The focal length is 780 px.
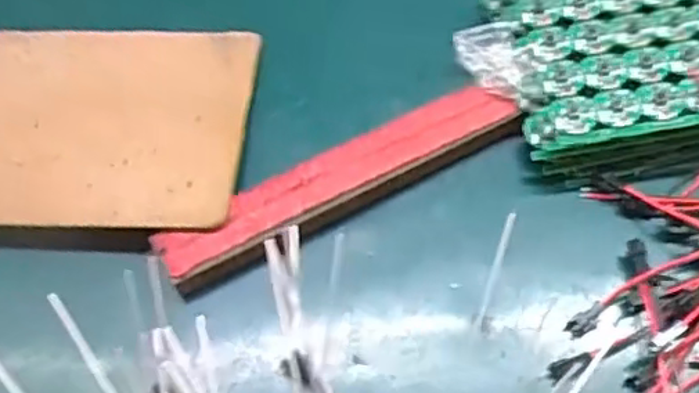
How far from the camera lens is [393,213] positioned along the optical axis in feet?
1.311

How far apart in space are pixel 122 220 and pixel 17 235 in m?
0.062

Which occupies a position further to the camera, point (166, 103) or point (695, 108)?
point (166, 103)

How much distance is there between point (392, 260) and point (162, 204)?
0.372ft

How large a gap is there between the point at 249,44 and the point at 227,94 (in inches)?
1.36

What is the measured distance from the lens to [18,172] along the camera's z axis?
394 millimetres

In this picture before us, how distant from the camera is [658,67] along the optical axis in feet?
1.279

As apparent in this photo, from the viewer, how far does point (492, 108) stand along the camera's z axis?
0.404 metres

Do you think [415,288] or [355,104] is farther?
[355,104]

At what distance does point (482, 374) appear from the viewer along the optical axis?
352 mm

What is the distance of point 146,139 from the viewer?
1.343ft

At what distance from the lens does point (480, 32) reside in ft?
1.385

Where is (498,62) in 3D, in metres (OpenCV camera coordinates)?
(0.078, -0.069, 0.406)

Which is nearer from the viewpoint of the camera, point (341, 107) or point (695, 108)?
point (695, 108)

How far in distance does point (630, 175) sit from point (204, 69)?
233 millimetres

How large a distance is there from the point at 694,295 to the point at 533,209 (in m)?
0.087

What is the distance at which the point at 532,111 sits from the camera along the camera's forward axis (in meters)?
0.401

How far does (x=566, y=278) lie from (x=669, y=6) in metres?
0.154

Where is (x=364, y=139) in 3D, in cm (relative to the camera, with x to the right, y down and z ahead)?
(0.8, -2.9, 39.6)

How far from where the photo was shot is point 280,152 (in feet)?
1.327

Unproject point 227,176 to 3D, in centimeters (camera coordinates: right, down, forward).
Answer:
(-6.0, -0.9, 39.0)
